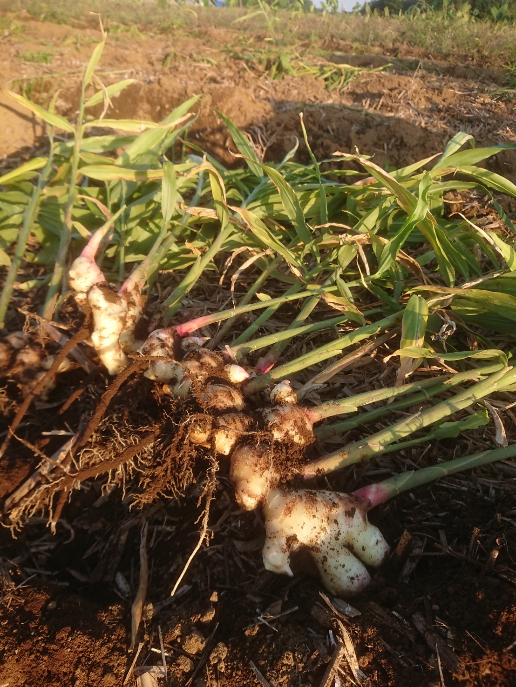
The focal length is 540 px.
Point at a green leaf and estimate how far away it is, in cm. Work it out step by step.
Location: (451, 356)
Opposite edges: (392, 354), (506, 356)
Size in pixels = √((506 − 392)² + (356 − 354)²) = 114 px
Real size ≈ 11.0 cm
Distance = focal length × real size ÷ size in pixels = 540 × 11.0 ÷ 114 = 52.1 cm
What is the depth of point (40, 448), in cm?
55.4
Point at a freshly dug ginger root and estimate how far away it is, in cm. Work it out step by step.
Location: (322, 537)
Opposite edges: (263, 508), (380, 563)
Size in pixels = √((380 − 263)² + (563 − 508)²) = 129 px
Real size ≈ 11.6 cm
Distance = focal length × real size ÷ size in pixels = 540 × 11.6 ÷ 129 = 48.6 cm
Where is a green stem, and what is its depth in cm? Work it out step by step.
Location: (67, 220)
Opposite edges: (51, 319), (84, 83)
Size in pixels = √((84 − 51)² + (319 − 83)²) = 238 px
Real size ≈ 29.1 cm
Distance = focal length × real size ÷ size in pixels = 540 × 29.1 ÷ 238 = 66.0 cm
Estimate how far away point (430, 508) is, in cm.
51.0
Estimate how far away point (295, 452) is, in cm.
51.6
